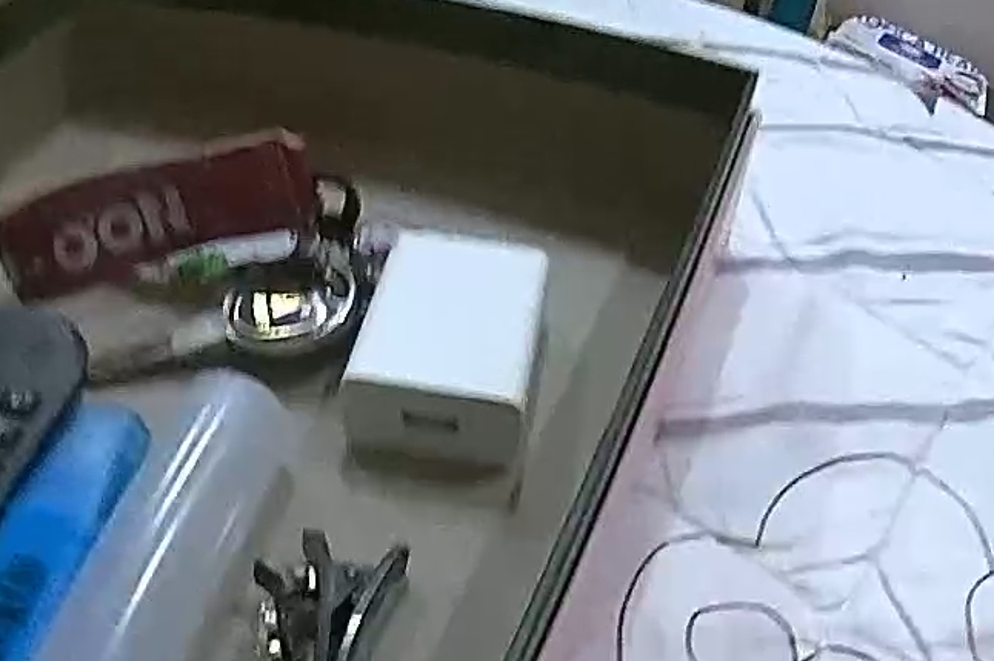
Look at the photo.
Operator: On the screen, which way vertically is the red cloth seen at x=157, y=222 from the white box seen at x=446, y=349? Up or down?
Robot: Up.
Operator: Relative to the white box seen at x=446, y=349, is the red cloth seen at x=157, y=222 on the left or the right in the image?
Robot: Left.
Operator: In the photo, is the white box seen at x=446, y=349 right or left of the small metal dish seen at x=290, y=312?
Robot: Right.
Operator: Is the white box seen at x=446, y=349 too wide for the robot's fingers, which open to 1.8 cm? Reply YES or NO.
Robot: YES.
